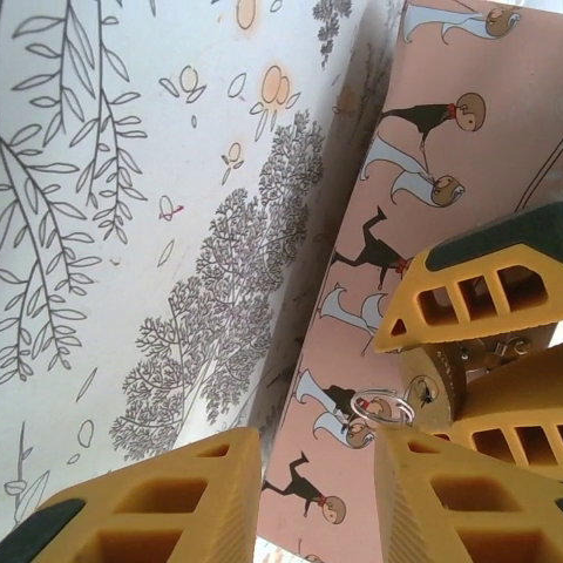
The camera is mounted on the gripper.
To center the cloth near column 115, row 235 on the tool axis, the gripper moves 1.8 inches left and 1.4 inches up.
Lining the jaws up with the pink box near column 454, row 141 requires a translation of 1.9 inches right and 1.7 inches up.
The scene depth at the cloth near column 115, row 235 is 4.0 inches.
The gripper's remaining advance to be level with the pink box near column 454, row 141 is 3.8 inches.
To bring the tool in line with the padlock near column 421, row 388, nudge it right.
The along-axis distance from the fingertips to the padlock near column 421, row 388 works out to 1.4 inches.
